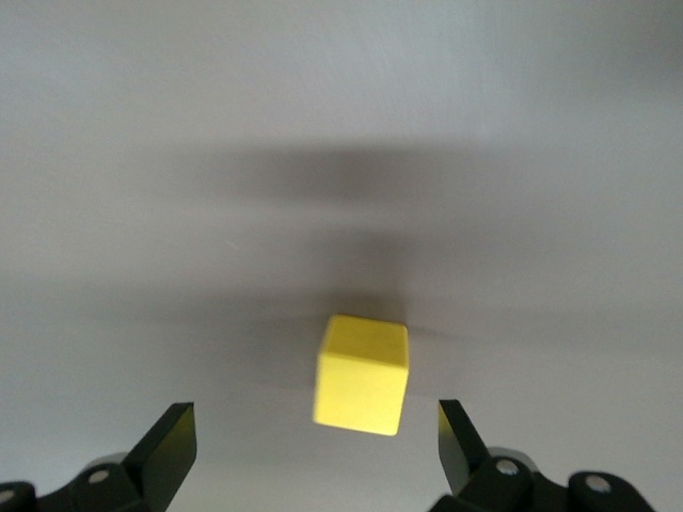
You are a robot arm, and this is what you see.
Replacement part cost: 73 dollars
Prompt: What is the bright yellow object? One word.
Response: Block

Prompt: Given 19 inches, is the spot at column 482, row 345 nearer the camera than that? Return a boolean.
Response: true

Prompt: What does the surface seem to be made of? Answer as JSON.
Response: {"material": "metal"}

Prompt: How far off is the spot at column 70, row 305 from whoever took this picture? Use a full sentence.
Response: The spot at column 70, row 305 sits 11.7 inches from the camera.

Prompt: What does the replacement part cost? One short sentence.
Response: The replacement part costs 73 dollars.

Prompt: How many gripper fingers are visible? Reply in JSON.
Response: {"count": 2}

Prompt: Determine whether the spot at column 265, row 421 or the yellow block at column 362, row 373 is closer to the camera. Use a full sentence.
Response: Between the spot at column 265, row 421 and the yellow block at column 362, row 373, the one that comes first in depth is the yellow block at column 362, row 373.

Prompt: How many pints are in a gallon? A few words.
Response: Eight pints

